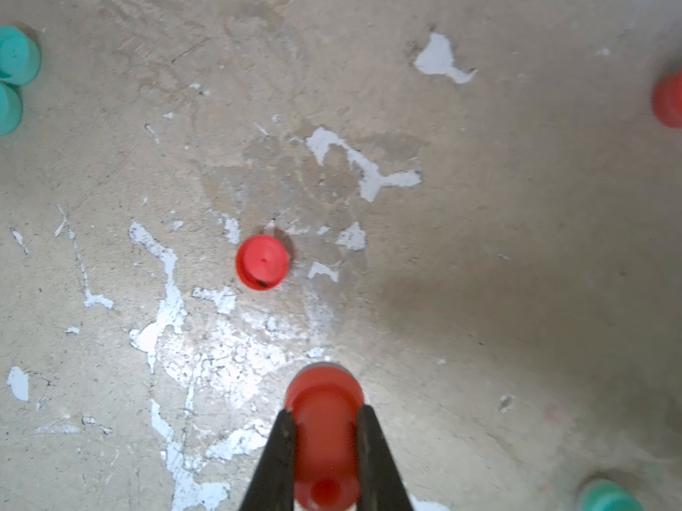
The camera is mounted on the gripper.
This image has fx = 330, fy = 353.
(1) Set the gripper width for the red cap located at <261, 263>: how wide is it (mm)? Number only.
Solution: 27
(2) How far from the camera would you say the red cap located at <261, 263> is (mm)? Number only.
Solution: 169
